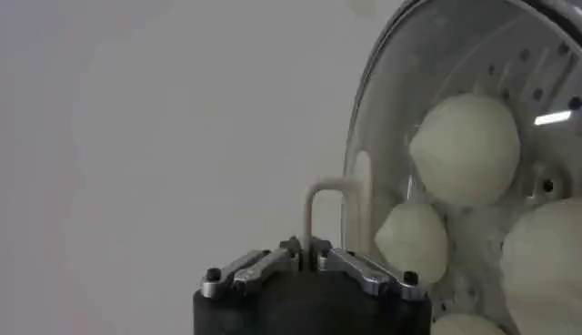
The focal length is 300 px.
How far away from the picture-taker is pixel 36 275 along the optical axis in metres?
0.485

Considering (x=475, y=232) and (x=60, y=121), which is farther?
(x=60, y=121)

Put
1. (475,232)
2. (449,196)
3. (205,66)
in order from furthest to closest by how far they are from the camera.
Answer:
(205,66), (475,232), (449,196)

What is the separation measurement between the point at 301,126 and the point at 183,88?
0.199 meters

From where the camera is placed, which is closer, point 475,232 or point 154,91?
point 475,232

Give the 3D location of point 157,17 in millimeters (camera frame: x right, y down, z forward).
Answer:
(-209, -239, 475)

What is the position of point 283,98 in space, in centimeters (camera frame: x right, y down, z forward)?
(-0.9, -11.2, 48.8)

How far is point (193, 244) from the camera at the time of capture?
0.489 m

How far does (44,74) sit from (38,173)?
16.0 centimetres

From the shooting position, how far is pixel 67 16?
477mm

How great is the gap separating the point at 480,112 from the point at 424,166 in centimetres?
4.5

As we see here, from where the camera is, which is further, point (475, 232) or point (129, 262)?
point (129, 262)

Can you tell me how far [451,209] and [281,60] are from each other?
35.0 centimetres

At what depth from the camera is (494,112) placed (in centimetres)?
17.2

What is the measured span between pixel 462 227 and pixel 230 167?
348mm

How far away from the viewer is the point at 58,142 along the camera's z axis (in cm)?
48.4

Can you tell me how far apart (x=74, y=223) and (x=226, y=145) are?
0.925 ft

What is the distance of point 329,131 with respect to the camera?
1.613 ft

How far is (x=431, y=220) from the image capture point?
0.247m

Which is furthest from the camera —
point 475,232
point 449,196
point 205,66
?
point 205,66

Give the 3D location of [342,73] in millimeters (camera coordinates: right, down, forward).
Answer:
(87, -155, 490)

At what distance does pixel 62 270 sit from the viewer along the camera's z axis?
0.486 metres

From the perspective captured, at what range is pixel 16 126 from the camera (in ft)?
1.582
